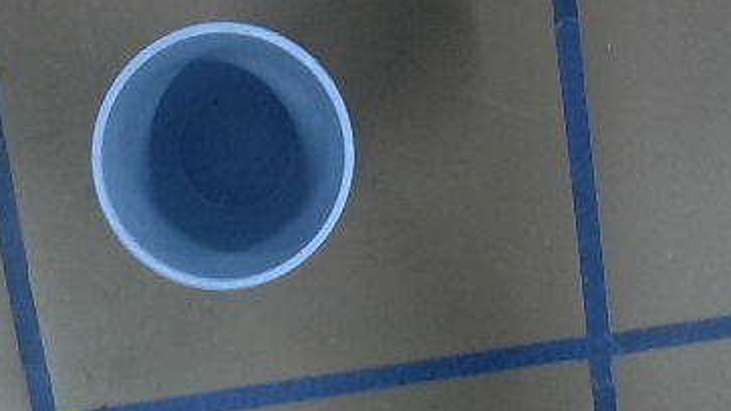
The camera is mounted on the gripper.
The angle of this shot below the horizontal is 83 deg.
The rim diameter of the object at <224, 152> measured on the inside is 7.3 centimetres.
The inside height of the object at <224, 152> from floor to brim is 10.1 centimetres.
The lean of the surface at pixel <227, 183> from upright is 88 deg.
